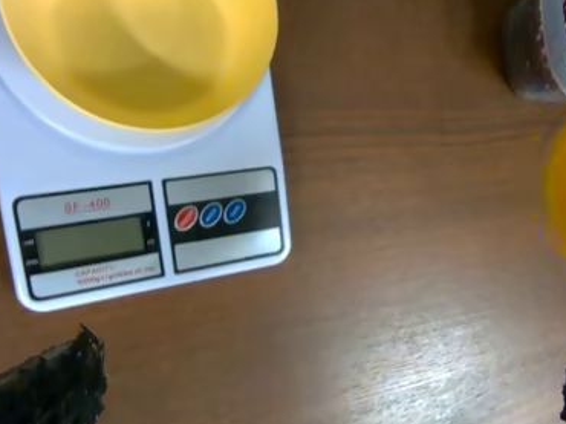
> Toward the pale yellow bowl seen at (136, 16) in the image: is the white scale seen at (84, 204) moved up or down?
up
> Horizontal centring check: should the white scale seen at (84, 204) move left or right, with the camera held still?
right
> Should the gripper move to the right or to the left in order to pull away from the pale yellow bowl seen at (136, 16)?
right
